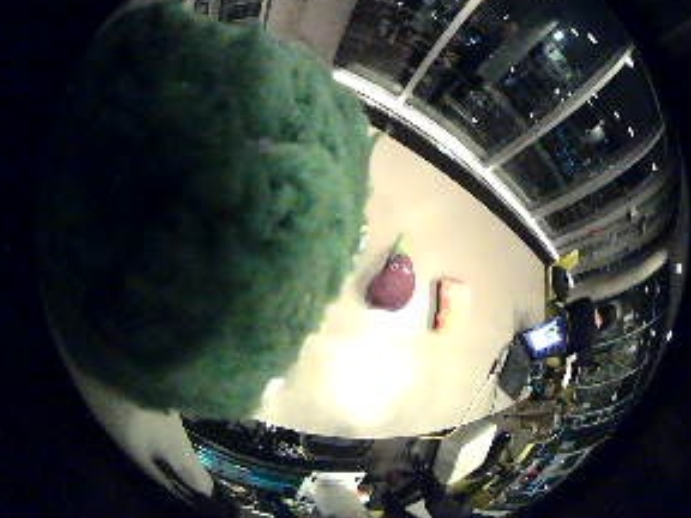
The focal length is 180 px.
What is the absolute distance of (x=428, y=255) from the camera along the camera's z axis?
20.45 inches

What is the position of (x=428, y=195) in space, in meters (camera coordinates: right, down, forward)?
(0.293, -0.218, 0.569)

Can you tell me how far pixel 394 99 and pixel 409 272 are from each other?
1725 millimetres

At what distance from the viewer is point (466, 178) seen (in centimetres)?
186.8

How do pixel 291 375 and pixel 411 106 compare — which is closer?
pixel 291 375

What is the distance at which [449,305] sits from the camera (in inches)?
17.62

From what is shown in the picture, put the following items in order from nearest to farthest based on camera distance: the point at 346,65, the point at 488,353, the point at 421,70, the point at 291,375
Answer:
the point at 291,375, the point at 488,353, the point at 421,70, the point at 346,65

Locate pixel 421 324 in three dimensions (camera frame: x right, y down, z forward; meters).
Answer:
(0.204, 0.188, 0.468)

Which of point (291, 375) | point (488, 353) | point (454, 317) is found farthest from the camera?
point (488, 353)

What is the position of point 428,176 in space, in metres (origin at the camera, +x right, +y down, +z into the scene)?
(0.314, -0.306, 0.591)

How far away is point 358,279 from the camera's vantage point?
0.44 meters

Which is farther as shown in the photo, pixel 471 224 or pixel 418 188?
pixel 471 224

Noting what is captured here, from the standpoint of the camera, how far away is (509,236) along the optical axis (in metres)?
0.72

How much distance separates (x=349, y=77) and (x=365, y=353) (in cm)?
193.7

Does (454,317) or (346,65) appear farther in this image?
(346,65)

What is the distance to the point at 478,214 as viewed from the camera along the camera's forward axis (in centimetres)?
65.3

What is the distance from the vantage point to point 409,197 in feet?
1.76

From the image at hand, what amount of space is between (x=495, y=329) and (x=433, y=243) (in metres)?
0.47

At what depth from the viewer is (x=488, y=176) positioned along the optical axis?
1441 millimetres

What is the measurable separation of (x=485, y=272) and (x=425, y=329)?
0.38 metres

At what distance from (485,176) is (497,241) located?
1.31 meters

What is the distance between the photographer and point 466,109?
1564mm

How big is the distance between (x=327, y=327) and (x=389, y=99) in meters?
1.80
